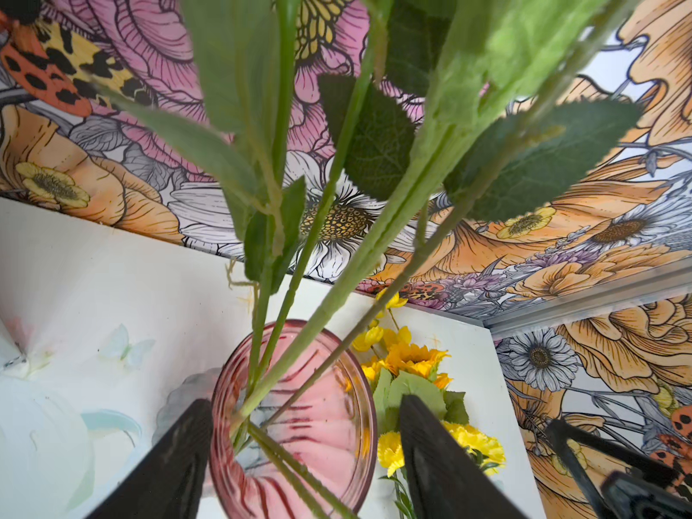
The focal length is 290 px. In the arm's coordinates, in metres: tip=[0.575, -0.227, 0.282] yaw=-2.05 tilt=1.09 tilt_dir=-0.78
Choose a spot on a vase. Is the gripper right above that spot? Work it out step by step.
Vase: at (324, 429)
Where the gripper would land: (238, 423)
Error right in the image ≈ 0.055 m
Error up in the image ≈ -0.002 m
Image right, in the arm's axes = (cos(yaw), sin(yaw)) = (cos(-2.05), sin(-2.05)) = (-0.461, -0.887)
Image up, in the arm's axes = (-sin(yaw), cos(yaw)) = (0.887, -0.461)
Move = error right · image right + error up · image up = 0.055 · (-0.461, -0.887) + (-0.002) · (0.887, -0.461) = (-0.027, -0.048) m
Goal = tip + move = (0.575, -0.227) + (-0.027, -0.048) = (0.548, -0.275) m
Distance to move = √((-0.027)² + (-0.048)²) = 0.055 m
Lined up (within 0.02 m)? 0.055 ≥ 0.02, so no
